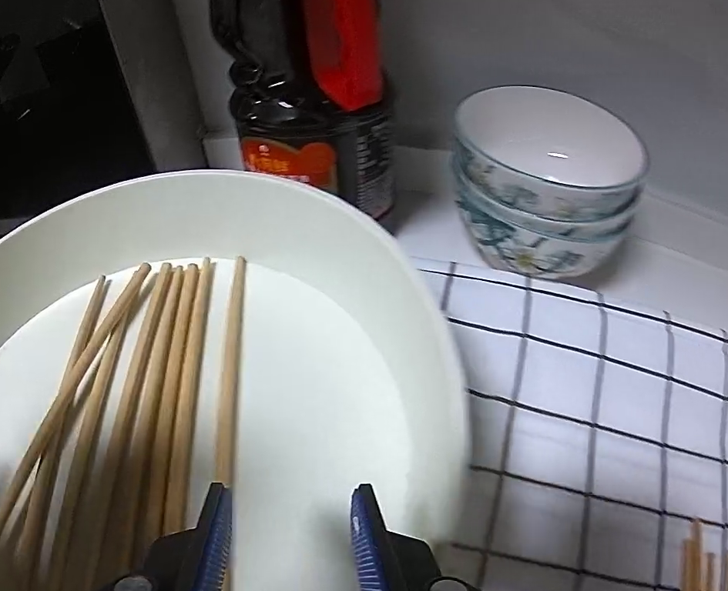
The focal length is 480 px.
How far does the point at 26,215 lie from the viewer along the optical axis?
37.7cm

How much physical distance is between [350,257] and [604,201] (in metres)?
0.138

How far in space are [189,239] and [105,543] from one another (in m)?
0.177

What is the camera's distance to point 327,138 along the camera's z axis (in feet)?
0.838

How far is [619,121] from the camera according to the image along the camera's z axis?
25.8 centimetres

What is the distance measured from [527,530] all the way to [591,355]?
10.6 cm

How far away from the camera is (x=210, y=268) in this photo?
0.891 feet

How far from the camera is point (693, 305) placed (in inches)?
11.87

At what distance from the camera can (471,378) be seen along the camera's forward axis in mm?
243

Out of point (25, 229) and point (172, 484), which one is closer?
point (172, 484)

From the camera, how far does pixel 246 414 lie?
207 mm

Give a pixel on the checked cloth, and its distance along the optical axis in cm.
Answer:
(635, 406), 23.0 cm

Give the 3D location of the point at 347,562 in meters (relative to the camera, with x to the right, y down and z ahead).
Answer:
(-0.004, 0.101, 0.161)

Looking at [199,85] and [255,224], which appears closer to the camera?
[255,224]

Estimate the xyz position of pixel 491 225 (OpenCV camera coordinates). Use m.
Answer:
(0.073, -0.042, 0.264)

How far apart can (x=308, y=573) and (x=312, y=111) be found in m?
0.228

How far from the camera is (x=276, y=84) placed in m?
0.245

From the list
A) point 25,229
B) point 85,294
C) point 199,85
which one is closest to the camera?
point 25,229
